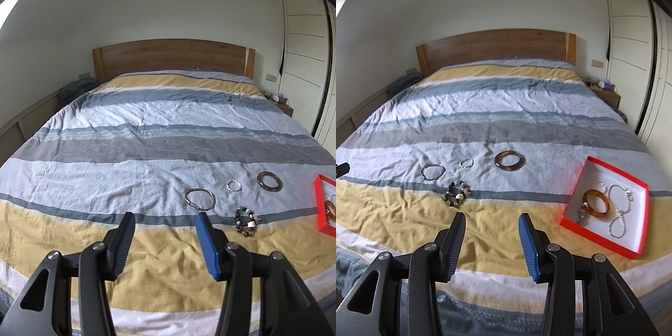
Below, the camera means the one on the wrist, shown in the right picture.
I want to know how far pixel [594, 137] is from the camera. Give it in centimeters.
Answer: 50.5 cm.
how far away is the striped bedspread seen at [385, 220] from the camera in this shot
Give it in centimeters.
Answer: 30.0 cm.
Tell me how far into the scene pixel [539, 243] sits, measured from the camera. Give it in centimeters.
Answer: 8.2 cm.
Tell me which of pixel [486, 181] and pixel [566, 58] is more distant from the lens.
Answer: Pixel [566, 58].
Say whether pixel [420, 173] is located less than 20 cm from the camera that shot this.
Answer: Nope.
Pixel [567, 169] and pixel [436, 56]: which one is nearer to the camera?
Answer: Pixel [567, 169].
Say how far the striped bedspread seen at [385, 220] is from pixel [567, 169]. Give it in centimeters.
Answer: 49.0 cm.
